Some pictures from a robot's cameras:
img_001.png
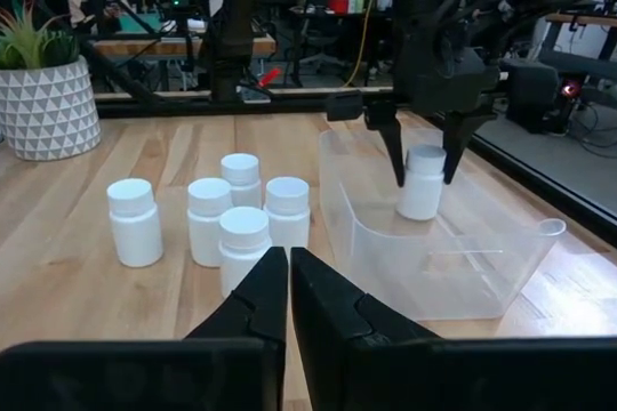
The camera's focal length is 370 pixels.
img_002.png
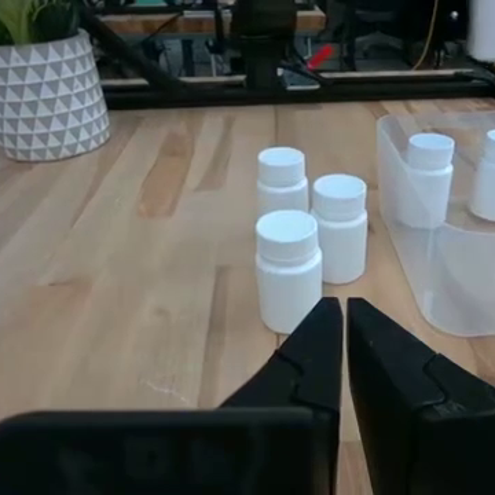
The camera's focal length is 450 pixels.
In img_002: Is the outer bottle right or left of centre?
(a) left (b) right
b
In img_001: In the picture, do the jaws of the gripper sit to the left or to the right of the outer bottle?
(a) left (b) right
b
